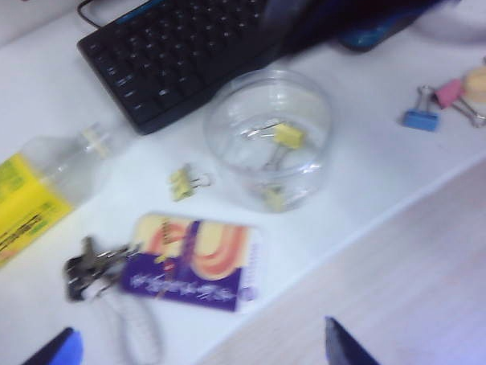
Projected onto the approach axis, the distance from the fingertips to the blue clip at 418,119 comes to 24.3 centimetres.
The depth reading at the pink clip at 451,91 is 32.4 centimetres.
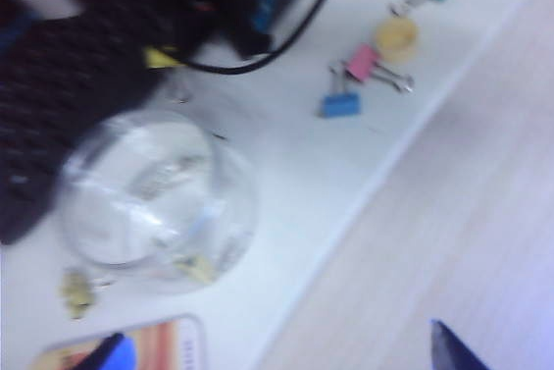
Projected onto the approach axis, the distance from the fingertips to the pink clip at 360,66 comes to 25.6 centimetres.
